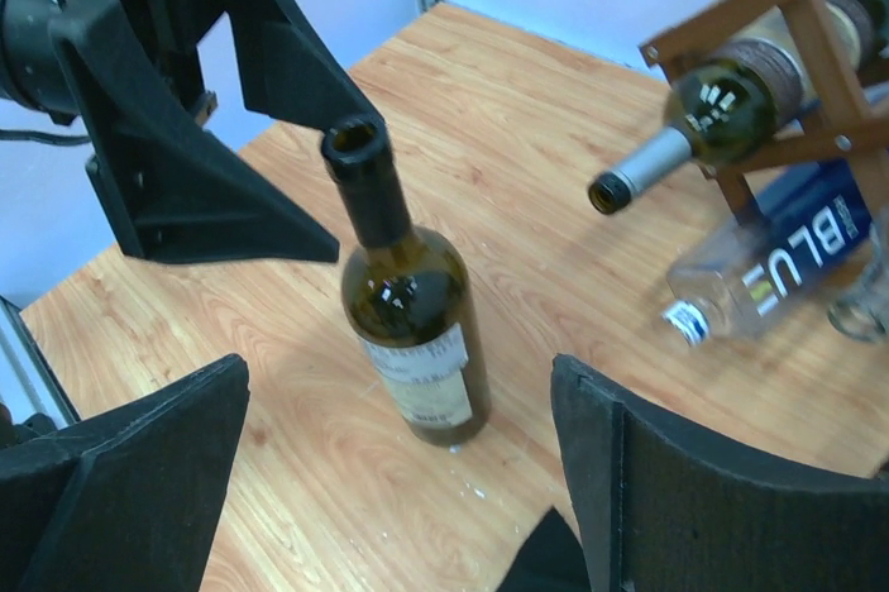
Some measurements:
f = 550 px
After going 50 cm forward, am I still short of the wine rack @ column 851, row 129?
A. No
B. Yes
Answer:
A
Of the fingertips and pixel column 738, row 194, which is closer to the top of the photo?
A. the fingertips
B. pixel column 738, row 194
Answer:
B
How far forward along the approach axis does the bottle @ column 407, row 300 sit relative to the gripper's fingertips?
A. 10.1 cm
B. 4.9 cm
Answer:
A
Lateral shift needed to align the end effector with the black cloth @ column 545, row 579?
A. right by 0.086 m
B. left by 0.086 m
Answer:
A
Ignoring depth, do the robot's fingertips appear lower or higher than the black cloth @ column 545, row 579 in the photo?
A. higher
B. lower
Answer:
A
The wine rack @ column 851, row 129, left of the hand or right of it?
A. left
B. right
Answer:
B
